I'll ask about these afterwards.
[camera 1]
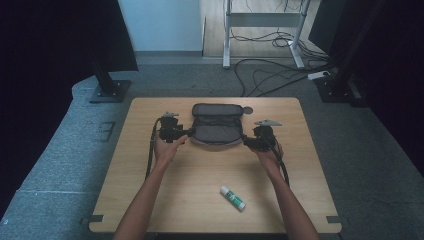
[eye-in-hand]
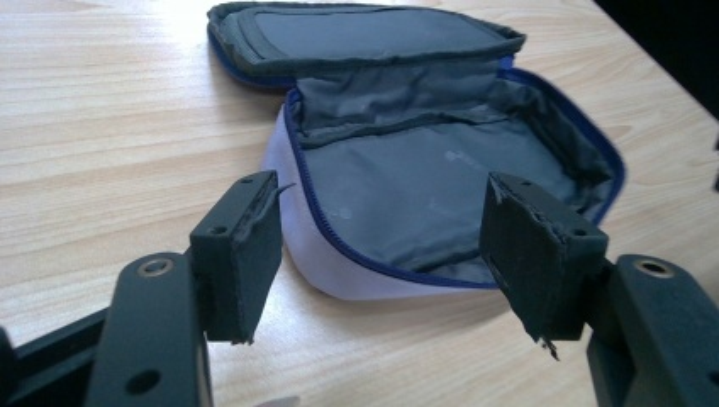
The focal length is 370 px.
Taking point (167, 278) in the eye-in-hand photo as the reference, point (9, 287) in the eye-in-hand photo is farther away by 7.5 cm.
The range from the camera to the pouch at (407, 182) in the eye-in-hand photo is 21.8 cm.
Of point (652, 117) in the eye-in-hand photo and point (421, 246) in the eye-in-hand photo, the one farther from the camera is point (652, 117) in the eye-in-hand photo.
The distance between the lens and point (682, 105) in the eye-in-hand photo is 40.2 cm.
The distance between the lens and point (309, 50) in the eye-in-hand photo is 21.6 cm.
